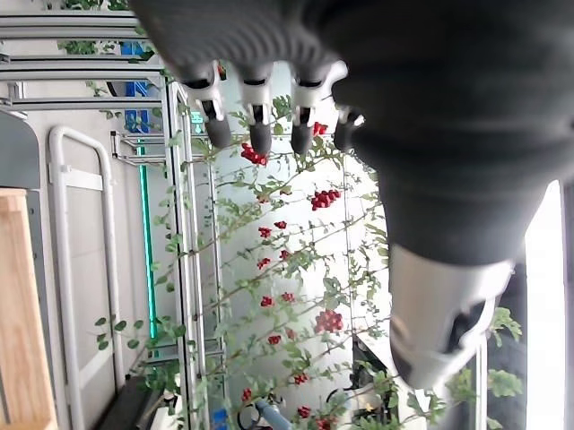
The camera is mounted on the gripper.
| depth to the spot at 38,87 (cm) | 132.1 |
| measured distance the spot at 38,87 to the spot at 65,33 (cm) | 106.3 |
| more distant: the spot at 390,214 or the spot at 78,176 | spot at 78,176 |
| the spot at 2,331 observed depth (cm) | 35.7 |
